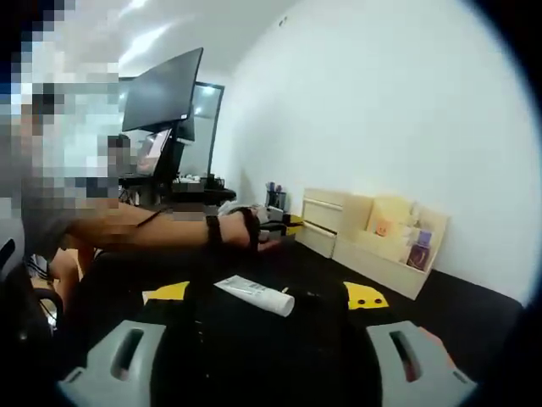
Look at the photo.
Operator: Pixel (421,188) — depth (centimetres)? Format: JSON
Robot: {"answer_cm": 34.7}
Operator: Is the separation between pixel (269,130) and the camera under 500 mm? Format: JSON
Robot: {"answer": false}
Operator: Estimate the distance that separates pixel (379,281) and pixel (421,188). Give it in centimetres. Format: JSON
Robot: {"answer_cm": 28.3}
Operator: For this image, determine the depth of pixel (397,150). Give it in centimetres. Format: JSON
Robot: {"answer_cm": 40.7}
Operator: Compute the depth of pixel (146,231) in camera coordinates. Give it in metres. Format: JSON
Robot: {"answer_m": 0.231}
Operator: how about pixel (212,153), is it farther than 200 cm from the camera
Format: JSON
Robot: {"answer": true}
